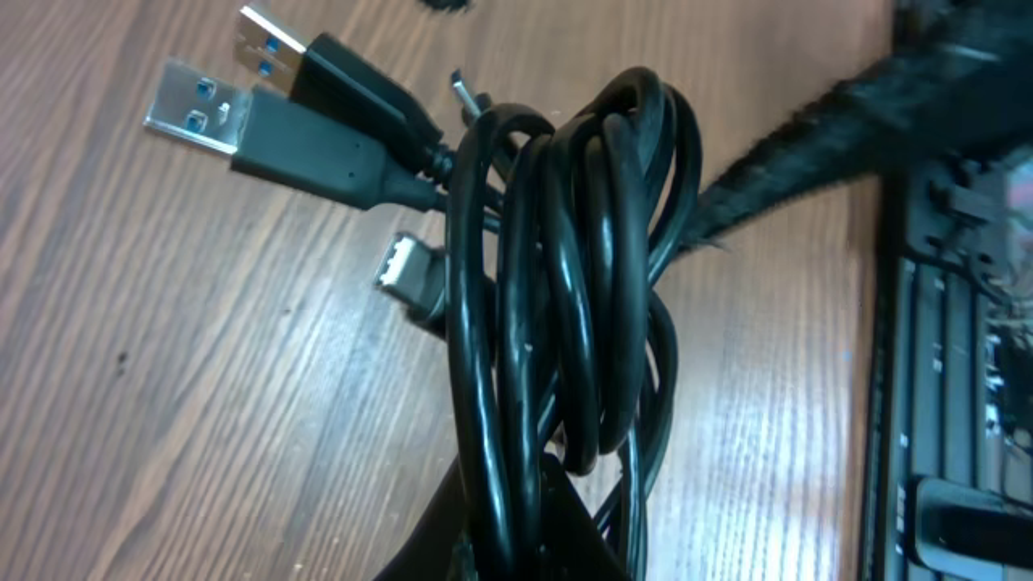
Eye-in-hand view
How wide must the gripper open to fit around the black USB plug seen at (x=292, y=147), in mm? 14
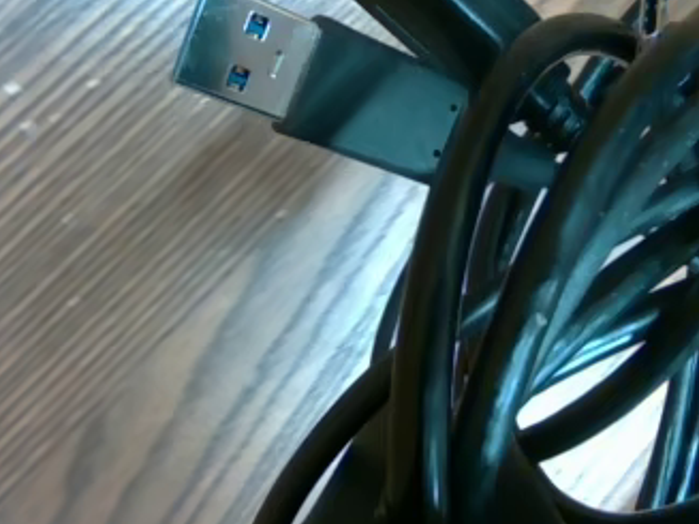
How wide must the gripper open to fit around the silver USB plug seen at (x=249, y=45), in mm? 12
